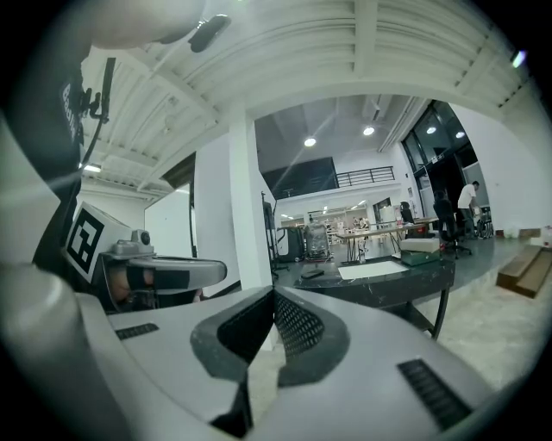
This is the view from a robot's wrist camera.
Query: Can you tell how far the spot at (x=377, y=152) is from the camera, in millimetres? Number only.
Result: 5181
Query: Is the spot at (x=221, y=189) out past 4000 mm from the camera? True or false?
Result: False
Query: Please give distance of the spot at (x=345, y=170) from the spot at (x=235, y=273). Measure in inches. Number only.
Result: 251.6
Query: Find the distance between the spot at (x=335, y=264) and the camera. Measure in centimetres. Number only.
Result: 99.1
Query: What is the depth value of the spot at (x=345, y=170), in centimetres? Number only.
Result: 565.8
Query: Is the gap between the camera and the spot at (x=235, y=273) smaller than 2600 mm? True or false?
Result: True
